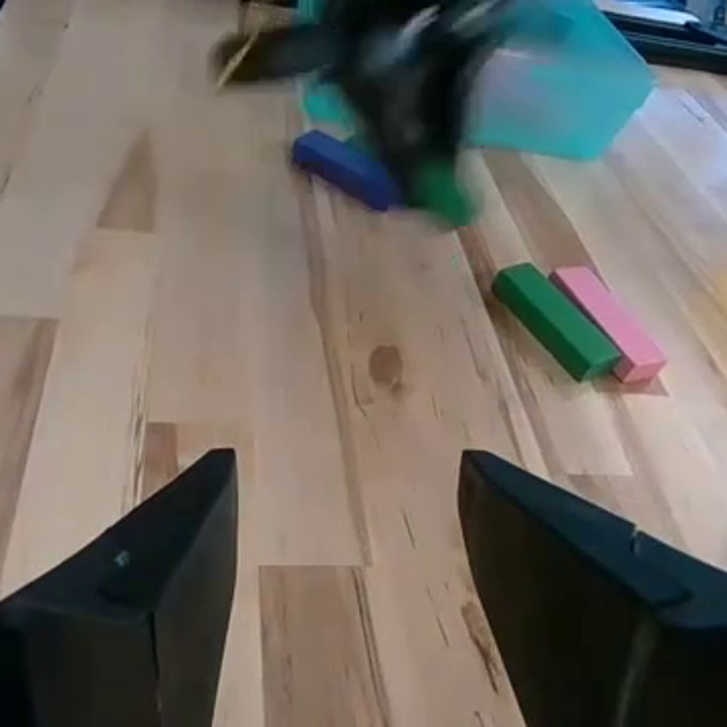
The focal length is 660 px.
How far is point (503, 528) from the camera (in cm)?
8.9
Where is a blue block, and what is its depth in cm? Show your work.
Position in the image: (324, 154)
Opposite edges: (296, 139), (399, 199)
Span in the image = √((399 − 296)² + (199 − 139)²) = 119 px
True span ≈ 7.7 cm
Depth = focal length × true span ÷ span in the image = 660 × 7.7 ÷ 119 = 42.7 cm
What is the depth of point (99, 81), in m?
0.456
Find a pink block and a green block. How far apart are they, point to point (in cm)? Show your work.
Pink block: at (643, 360), depth ≈ 33.5 cm
Green block: at (554, 320), depth ≈ 34.4 cm
Difference across the image ≈ 4.7 cm
Depth difference = 34.4 − 33.5 = 0.9 cm
Straight-line distance = √(difference across the image² + depth difference²) = √(4.7² + 0.9²) = 4.8 cm
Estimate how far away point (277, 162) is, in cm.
42.6
